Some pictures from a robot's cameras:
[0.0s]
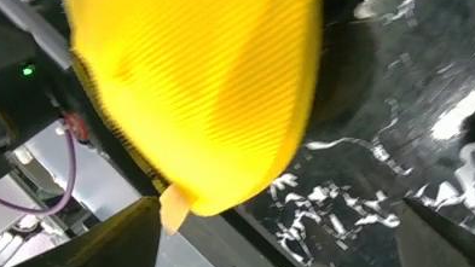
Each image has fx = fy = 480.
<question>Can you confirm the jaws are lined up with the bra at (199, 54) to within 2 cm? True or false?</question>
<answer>false</answer>
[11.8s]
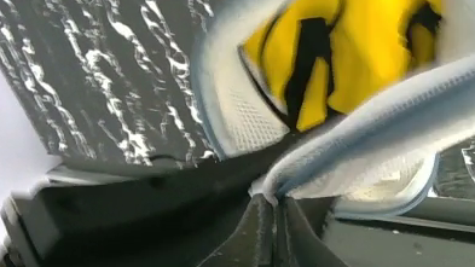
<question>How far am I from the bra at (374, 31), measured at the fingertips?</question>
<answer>About 17.4 cm straight-line.</answer>
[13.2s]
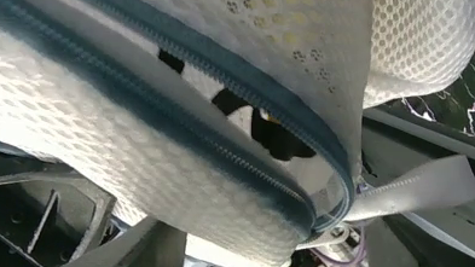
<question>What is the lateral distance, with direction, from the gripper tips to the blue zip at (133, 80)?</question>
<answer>It comes to 2.3 cm to the left.</answer>
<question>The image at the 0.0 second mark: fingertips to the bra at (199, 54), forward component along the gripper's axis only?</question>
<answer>Estimated 3.4 cm.</answer>
